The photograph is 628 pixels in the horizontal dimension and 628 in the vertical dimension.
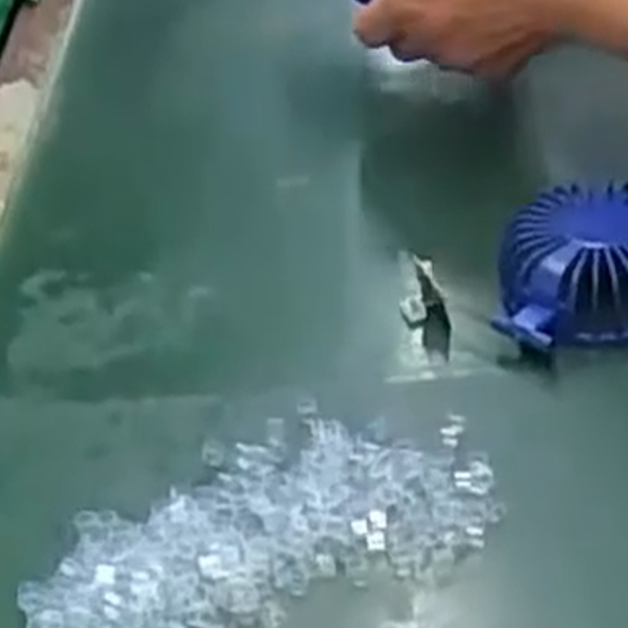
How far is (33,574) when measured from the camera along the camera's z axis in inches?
19.19

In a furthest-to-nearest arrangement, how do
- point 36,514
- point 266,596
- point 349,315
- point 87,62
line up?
point 87,62 > point 349,315 > point 36,514 > point 266,596

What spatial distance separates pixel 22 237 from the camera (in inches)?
25.72

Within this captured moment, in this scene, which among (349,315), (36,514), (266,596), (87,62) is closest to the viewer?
(266,596)

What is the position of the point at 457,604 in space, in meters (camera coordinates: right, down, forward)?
(0.052, 0.105, 0.455)

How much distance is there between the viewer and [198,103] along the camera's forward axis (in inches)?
29.31

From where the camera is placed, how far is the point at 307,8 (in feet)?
2.731

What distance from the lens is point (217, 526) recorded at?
48.5 cm

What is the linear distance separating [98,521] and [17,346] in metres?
0.127

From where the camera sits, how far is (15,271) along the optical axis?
2.080 ft

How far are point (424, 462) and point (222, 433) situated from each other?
0.284 feet

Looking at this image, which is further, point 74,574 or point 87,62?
point 87,62

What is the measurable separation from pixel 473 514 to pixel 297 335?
13.8cm

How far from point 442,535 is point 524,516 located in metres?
0.033

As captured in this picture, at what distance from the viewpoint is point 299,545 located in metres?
0.475

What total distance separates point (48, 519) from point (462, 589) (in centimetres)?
16.8

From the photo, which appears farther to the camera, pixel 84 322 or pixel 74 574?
pixel 84 322

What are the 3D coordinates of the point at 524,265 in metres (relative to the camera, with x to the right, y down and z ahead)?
(0.091, -0.021, 0.553)

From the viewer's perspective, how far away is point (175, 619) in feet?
1.496

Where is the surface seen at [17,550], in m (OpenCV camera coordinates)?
(-0.115, 0.092, 0.499)

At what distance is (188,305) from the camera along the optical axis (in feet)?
1.986

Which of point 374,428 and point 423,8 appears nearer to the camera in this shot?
point 374,428

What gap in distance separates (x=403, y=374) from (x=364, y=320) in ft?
0.140
